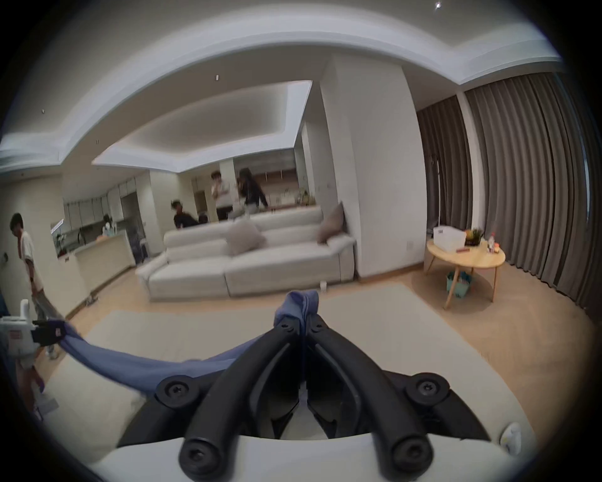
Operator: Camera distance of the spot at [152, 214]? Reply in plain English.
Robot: The depth of the spot at [152, 214] is 3.7 meters.
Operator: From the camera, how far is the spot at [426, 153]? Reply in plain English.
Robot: The spot at [426, 153] has a depth from the camera of 2.5 meters.
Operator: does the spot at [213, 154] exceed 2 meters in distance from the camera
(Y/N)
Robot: Y
